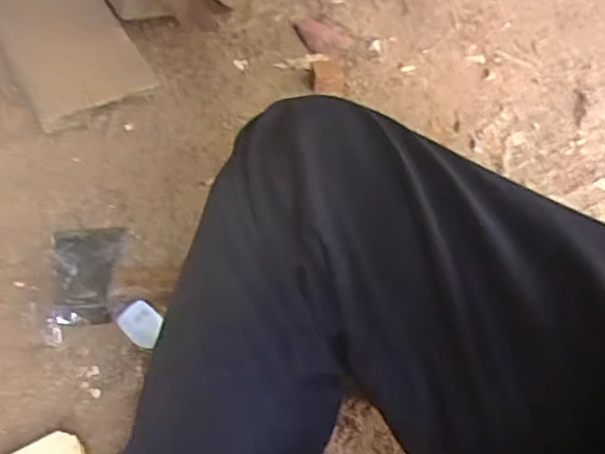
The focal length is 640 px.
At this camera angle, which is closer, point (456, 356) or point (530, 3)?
point (456, 356)

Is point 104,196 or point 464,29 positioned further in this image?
point 464,29

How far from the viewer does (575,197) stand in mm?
806

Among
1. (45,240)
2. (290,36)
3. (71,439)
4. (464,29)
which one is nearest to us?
(71,439)

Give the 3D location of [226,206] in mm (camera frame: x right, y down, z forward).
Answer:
(-45, -13, 384)

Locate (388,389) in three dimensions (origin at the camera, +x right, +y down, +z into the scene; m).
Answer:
(0.050, 0.094, 0.372)

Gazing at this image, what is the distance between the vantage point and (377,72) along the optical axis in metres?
0.929

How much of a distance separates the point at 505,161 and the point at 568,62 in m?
0.272

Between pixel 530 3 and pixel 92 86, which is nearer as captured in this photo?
pixel 92 86

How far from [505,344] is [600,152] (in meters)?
0.612

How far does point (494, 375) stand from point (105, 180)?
53.2 cm

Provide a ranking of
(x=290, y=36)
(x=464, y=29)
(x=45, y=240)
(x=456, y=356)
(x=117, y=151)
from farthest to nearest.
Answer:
(x=464, y=29)
(x=290, y=36)
(x=117, y=151)
(x=45, y=240)
(x=456, y=356)

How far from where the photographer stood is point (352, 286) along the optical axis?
0.368m

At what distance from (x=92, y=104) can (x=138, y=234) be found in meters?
0.176

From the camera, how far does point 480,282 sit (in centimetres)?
36.0

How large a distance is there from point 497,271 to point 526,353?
47mm

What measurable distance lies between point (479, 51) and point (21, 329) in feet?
2.531

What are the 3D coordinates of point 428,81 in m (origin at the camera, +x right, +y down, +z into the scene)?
(0.183, -0.212, 0.937)

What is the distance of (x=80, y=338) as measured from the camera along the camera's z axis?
2.086ft

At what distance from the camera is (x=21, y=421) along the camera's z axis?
1.921ft

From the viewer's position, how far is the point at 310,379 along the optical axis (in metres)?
0.378

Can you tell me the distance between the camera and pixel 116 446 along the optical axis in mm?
573

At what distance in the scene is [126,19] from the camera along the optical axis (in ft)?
2.702
